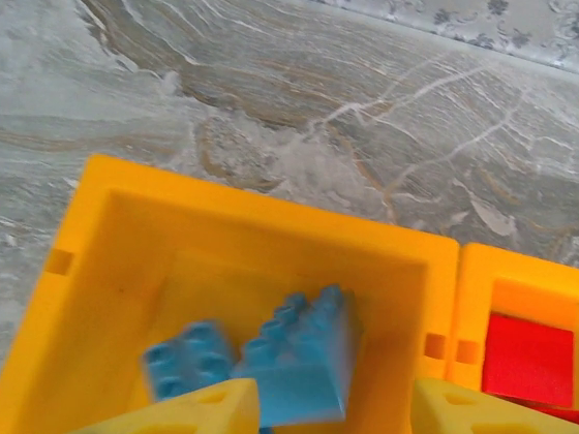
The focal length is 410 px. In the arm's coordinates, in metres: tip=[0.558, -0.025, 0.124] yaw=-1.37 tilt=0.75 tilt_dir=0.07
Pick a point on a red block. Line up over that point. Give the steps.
Red block: pixel (528, 355)
Spot straight below the gripper: (321, 394)
Gap right in the picture ≈ 0.088 m
Gap up in the picture ≈ 0.014 m
Picture right, in the arm's axes = (cos(yaw), sin(yaw)) = (cos(-1.37), sin(-1.37)) = (0.199, -0.980)
Picture up, in the arm's axes = (-sin(yaw), cos(yaw)) = (0.980, 0.199)
Move = gap right × picture right + gap up × picture up = 0.088 × (0.199, -0.980) + 0.014 × (0.980, 0.199) = (0.031, -0.083) m
New position = tip + move = (0.558, -0.025) + (0.031, -0.083) = (0.589, -0.108) m
Length of the move = √(0.031² + (-0.083)²) = 0.089 m
Lined up before the move (within 0.02 m)? 0.089 ≥ 0.02, so no
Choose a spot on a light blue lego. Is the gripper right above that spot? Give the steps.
Light blue lego: pixel (301, 359)
Spot straight below the gripper: (321, 394)
Gap right in the picture ≈ -0.006 m
Gap up in the picture ≈ 0.010 m
Picture right, in the arm's axes = (cos(yaw), sin(yaw)) = (cos(-1.37), sin(-1.37)) = (0.199, -0.980)
Picture up, in the arm's axes = (-sin(yaw), cos(yaw)) = (0.980, 0.199)
Move = gap right × picture right + gap up × picture up = -0.006 × (0.199, -0.980) + 0.010 × (0.980, 0.199) = (0.009, 0.008) m
New position = tip + move = (0.558, -0.025) + (0.009, 0.008) = (0.567, -0.017) m
Length of the move = √(0.009² + 0.008²) = 0.012 m
Lined up (within 0.02 m)? 0.012 < 0.02, so yes
